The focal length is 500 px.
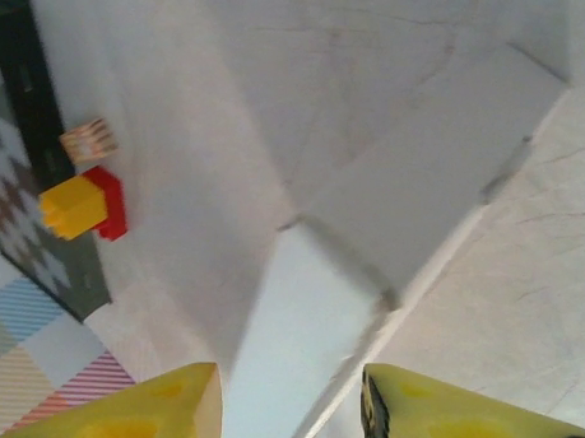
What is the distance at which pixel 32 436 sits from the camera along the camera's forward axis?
2.60 inches

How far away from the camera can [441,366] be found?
29.7 centimetres

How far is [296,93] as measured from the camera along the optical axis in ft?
0.848

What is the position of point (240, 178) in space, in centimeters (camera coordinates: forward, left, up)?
(32.5, 3.4, 2.6)

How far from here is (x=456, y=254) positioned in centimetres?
24.8

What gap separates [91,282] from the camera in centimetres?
55.1

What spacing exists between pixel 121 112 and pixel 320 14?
0.667ft

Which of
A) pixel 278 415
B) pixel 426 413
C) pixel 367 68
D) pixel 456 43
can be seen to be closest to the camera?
pixel 426 413

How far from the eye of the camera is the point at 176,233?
414mm

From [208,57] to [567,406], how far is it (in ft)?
0.873

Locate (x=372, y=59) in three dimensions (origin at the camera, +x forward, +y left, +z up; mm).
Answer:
(222, -36, 72)

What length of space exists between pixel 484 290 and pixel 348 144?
99mm

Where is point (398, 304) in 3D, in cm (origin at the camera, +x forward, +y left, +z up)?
(10.2, -2.1, -1.7)

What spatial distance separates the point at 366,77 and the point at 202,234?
8.18 inches

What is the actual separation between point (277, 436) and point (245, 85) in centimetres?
18.7

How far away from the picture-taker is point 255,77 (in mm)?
270

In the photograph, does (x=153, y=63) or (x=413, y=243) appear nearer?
(x=413, y=243)

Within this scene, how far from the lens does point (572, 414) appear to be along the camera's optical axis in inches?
10.09

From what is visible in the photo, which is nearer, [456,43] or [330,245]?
[330,245]

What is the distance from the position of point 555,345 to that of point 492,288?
38 millimetres

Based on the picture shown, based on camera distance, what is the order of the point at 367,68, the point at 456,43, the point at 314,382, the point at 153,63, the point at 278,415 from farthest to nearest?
the point at 153,63 > the point at 367,68 > the point at 456,43 > the point at 278,415 > the point at 314,382

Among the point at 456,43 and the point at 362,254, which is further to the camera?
the point at 456,43

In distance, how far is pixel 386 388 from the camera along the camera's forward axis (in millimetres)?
79
